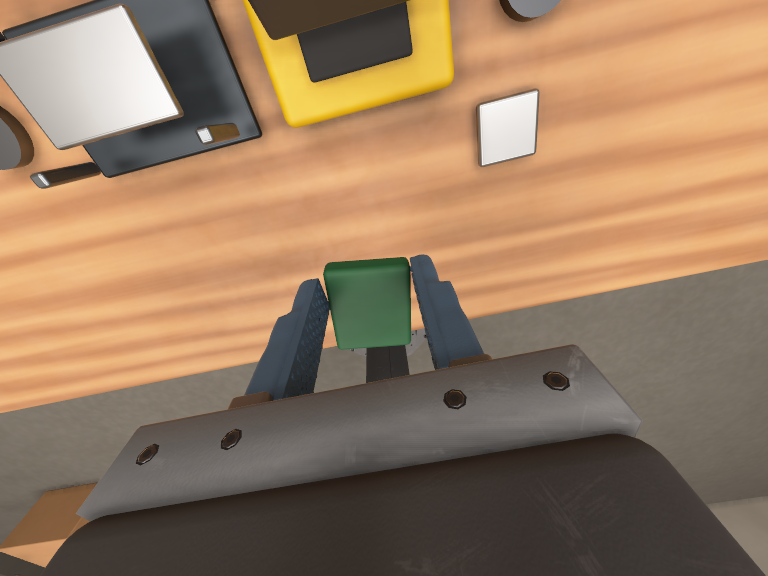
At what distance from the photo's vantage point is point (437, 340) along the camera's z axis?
9.4 cm

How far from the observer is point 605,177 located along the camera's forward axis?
29.9 cm

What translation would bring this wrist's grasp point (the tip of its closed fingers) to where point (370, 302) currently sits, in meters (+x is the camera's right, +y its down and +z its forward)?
(0.001, 0.011, 0.000)

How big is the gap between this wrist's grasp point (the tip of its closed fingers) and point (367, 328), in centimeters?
2.7

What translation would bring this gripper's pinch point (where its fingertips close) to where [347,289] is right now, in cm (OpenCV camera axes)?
(-1.0, 0.3, -0.5)

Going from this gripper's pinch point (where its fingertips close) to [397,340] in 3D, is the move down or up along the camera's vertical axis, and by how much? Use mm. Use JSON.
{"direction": "down", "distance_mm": 34}

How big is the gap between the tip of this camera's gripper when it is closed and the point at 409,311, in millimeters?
28

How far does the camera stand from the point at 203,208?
0.298 m

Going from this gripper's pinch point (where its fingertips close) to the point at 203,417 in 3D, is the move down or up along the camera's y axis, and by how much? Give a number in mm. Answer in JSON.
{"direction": "down", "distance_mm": 35}

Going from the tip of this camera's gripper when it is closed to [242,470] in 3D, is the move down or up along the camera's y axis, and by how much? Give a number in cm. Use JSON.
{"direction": "down", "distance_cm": 3.9}

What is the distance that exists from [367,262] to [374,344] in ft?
0.169

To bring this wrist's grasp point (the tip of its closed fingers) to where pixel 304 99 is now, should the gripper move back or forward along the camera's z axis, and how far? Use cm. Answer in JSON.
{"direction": "forward", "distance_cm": 6.8}

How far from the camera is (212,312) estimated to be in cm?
36.9

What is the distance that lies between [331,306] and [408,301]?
0.042 m

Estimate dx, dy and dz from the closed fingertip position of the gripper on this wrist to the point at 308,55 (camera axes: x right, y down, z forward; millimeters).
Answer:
(-45, -163, 50)

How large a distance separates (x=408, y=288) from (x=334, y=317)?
0.044m

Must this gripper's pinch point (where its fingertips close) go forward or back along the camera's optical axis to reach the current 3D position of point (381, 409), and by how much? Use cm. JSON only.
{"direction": "back", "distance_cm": 9.2}

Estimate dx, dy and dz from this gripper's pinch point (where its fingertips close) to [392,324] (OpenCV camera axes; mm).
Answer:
(13, 23, 8)

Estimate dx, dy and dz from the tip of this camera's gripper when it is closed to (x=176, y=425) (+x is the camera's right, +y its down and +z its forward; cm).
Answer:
(-4.3, 3.7, -8.3)

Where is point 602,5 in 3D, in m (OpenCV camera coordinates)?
(0.173, -0.224, 0.227)
